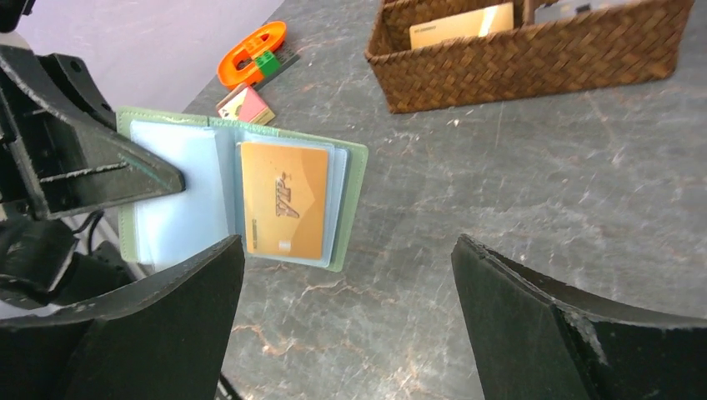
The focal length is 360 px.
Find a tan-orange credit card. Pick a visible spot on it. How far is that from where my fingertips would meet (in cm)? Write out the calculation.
Where the fingertips would meet: at (347, 241), depth ≈ 15.0 cm
Tan-orange credit card: at (283, 168), depth ≈ 22.6 cm
Ahead = object depth − fingertip depth = 22.6 − 15.0 = 7.6 cm
Right of the fingertips ≈ -4.1 cm
Down from the fingertips ≈ -3.7 cm
Straight-line distance = √(ahead² + right² + down²) = √(7.6² + (-4.1)² + (-3.7)²) = 9.4 cm
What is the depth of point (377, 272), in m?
0.32
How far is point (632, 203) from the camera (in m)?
0.26
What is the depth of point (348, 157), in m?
0.23
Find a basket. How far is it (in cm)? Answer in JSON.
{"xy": [609, 47], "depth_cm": 28.6}
